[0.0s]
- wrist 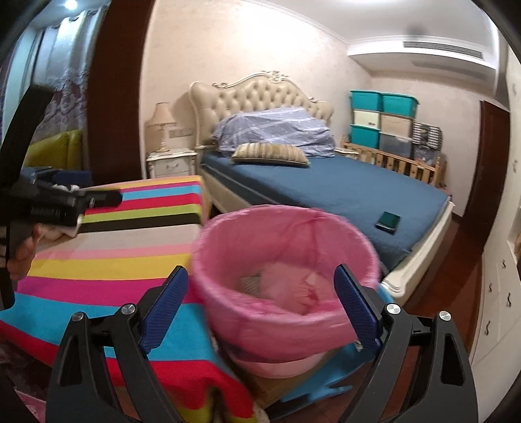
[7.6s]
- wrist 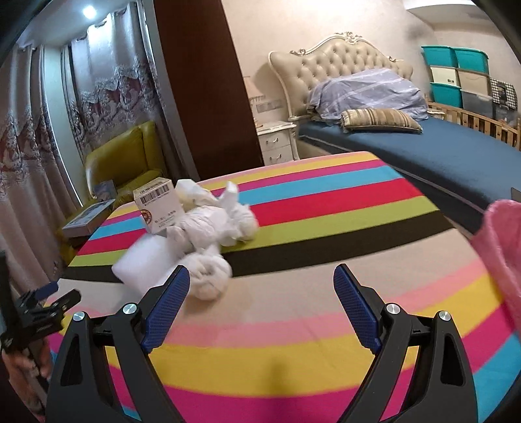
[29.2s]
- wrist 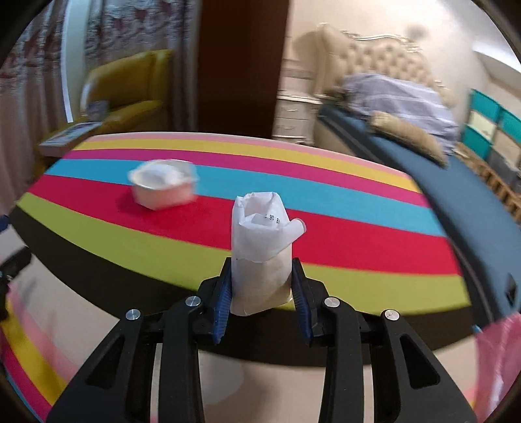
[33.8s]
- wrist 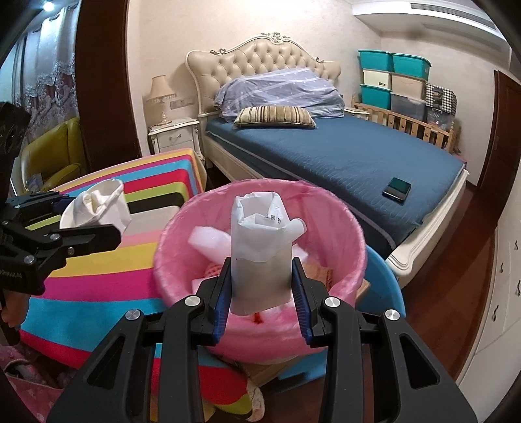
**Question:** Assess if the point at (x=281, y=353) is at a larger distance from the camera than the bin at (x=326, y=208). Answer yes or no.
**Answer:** no

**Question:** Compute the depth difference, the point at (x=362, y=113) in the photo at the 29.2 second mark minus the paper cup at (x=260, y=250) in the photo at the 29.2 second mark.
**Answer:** By about 1.056 m.

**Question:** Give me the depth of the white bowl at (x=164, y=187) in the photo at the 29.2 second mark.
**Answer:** Its depth is about 0.174 m.

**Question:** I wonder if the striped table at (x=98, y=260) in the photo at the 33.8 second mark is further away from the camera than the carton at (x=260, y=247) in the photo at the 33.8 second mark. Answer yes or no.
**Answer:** yes

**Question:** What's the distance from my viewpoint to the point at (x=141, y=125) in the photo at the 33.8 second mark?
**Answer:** The point at (x=141, y=125) in the photo at the 33.8 second mark sits about 1.284 m away.

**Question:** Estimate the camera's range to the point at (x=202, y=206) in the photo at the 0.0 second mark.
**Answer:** About 0.420 m.

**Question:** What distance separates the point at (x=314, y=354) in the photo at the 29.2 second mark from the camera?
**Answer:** 0.108 m.

